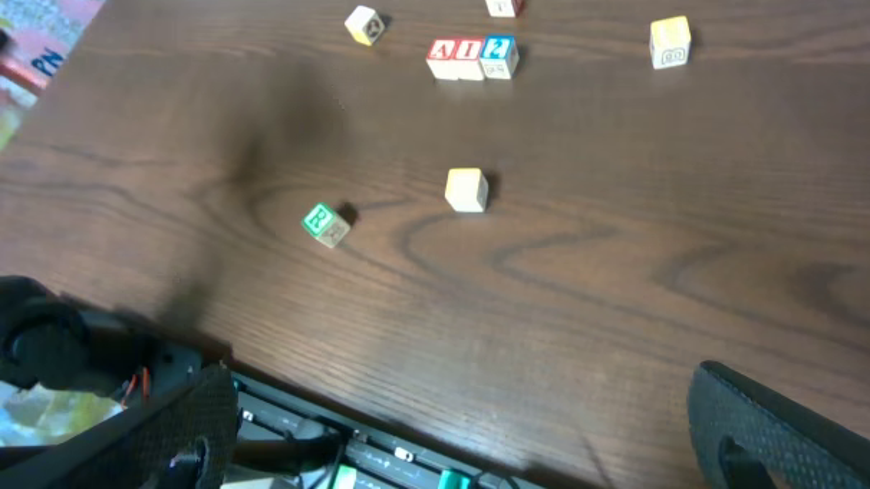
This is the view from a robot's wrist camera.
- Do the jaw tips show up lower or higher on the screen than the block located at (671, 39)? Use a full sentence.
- The jaw tips are lower in the photo.
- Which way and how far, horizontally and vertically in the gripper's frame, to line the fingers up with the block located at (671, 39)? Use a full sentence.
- The sideways and vertical offset from the gripper's axis to the block located at (671, 39) is 19 centimetres to the right and 5 centimetres up.
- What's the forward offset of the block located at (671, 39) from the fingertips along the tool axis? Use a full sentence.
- The block located at (671, 39) lies ahead of the gripper tips, along the gripper axis, by 38 centimetres.
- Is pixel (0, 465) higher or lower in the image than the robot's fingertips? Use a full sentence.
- In the image, pixel (0, 465) appears lower than the robot's fingertips.
